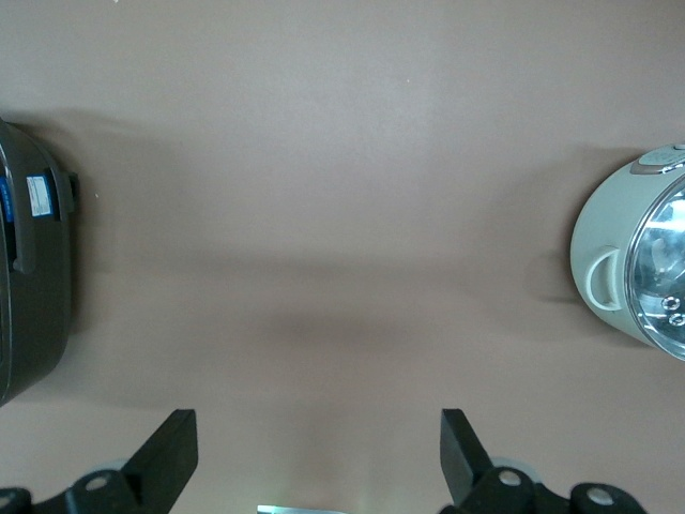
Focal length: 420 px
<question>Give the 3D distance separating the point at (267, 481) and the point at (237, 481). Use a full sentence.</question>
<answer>The direct distance between the point at (267, 481) and the point at (237, 481) works out to 4.7cm.</answer>
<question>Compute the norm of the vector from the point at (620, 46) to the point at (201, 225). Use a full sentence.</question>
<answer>From the point at (620, 46) to the point at (201, 225) it is 58.3cm.</answer>
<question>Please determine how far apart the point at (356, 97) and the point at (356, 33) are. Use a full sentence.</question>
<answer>The real-world distance between the point at (356, 97) and the point at (356, 33) is approximately 7.6cm.</answer>
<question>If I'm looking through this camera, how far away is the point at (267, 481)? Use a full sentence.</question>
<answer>The range from the camera to the point at (267, 481) is 63.9cm.</answer>
